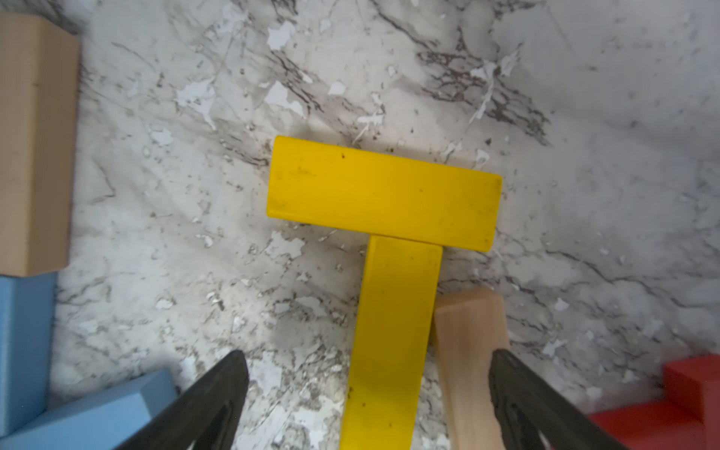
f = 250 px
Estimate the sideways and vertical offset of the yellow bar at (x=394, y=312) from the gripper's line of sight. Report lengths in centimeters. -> Right by 1.3 centimeters; up by 1.2 centimeters.
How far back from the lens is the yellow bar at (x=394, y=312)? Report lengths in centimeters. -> About 10.3 centimeters.
